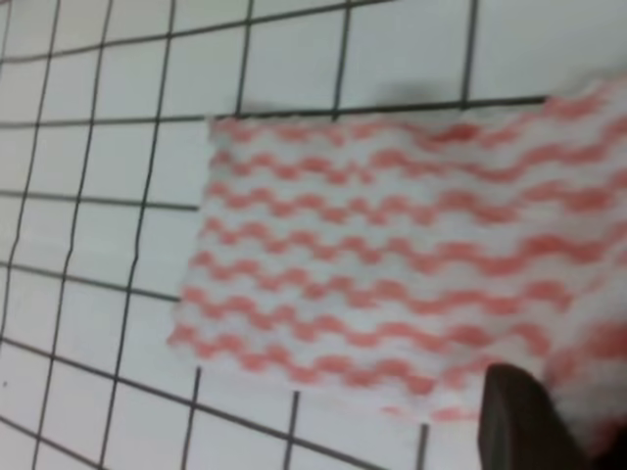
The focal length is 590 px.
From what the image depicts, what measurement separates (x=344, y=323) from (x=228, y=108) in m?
0.105

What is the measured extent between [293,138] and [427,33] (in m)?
0.057

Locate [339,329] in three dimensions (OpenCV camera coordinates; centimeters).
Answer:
(1.2, 2.5, 19.6)

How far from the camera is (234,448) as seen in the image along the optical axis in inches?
8.70

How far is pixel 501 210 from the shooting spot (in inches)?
6.93

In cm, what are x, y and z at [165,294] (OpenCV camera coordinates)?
(-5.8, 1.7, 25.0)

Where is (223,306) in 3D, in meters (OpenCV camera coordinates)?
(-0.030, 0.021, 0.225)

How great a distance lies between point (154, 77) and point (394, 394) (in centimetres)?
17.7

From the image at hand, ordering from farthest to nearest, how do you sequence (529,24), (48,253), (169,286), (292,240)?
(48,253) > (169,286) > (292,240) > (529,24)

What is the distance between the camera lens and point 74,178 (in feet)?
0.963

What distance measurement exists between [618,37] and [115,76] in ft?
0.702

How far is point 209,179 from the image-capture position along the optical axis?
23.8 centimetres

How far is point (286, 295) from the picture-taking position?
8.28 inches

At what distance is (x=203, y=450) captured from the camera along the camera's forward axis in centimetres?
22.9

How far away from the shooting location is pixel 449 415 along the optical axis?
0.176 meters

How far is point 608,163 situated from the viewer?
0.162 metres

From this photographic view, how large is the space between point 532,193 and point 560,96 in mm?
29

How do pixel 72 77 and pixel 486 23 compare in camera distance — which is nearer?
pixel 486 23

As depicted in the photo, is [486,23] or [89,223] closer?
[486,23]

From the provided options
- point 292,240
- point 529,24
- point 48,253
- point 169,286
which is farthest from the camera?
point 48,253

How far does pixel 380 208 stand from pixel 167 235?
4.01 inches

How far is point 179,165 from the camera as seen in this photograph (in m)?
0.255

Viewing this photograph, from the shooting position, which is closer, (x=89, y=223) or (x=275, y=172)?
(x=275, y=172)
